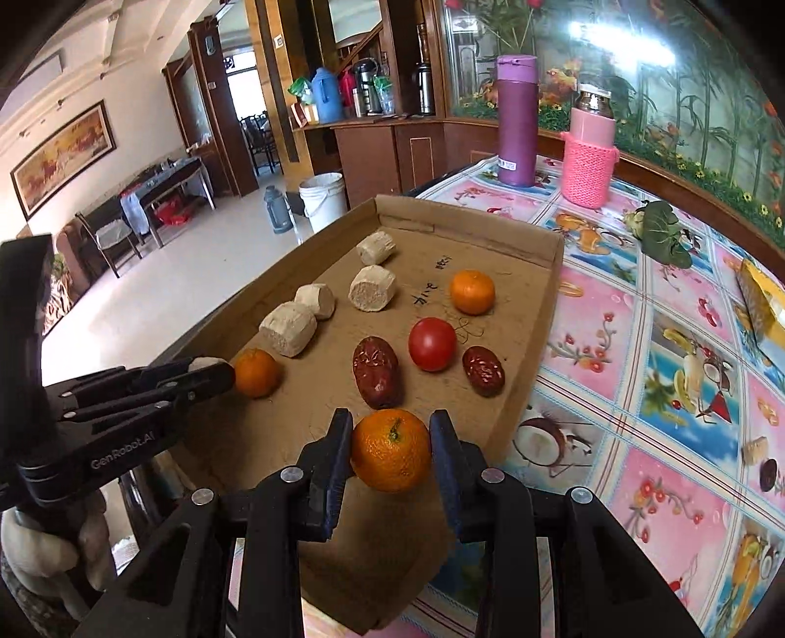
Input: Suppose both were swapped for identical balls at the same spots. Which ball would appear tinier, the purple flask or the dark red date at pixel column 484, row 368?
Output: The purple flask.
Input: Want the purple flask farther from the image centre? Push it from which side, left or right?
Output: Left.
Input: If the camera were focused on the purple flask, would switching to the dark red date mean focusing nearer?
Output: Yes.
